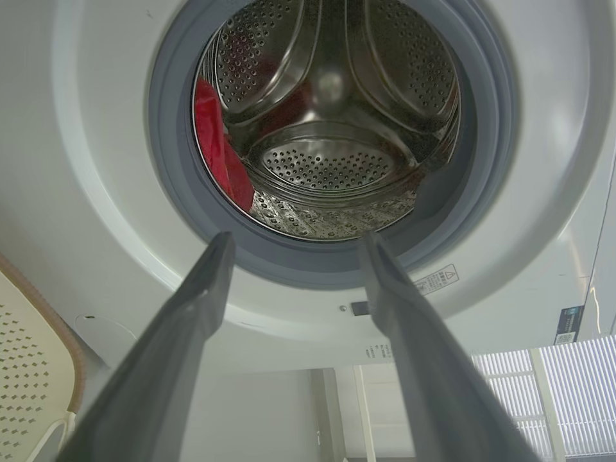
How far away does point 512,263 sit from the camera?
13.02 inches

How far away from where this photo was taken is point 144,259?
38.0 centimetres

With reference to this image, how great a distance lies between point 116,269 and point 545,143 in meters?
0.478

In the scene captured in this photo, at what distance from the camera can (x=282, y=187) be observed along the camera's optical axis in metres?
0.762

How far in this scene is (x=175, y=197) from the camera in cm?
34.0

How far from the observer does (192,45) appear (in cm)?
26.0

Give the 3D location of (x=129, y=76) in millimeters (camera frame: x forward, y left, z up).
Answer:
(279, 165, 143)

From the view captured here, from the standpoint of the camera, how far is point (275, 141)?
0.716 metres

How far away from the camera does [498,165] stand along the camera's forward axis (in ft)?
0.928

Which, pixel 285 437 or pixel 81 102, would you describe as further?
pixel 285 437

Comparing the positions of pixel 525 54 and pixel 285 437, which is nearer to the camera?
pixel 525 54

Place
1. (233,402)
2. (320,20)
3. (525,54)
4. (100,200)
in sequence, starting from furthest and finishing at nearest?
1. (233,402)
2. (320,20)
3. (100,200)
4. (525,54)

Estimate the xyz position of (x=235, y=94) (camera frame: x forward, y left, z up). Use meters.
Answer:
(0.662, 0.155, 0.293)

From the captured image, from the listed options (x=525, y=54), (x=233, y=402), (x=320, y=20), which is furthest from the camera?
(x=233, y=402)

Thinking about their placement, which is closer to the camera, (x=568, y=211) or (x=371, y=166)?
(x=568, y=211)

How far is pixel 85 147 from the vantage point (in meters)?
0.319

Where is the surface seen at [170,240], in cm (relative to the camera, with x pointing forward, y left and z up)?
(37.9, 16.7, -1.2)

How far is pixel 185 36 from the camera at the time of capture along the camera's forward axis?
0.256 meters

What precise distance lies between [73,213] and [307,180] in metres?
0.502

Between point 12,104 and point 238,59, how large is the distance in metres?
0.436

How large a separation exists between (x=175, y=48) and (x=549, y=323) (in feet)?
1.569

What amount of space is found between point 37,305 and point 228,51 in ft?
1.787

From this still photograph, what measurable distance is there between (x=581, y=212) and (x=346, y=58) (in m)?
0.477
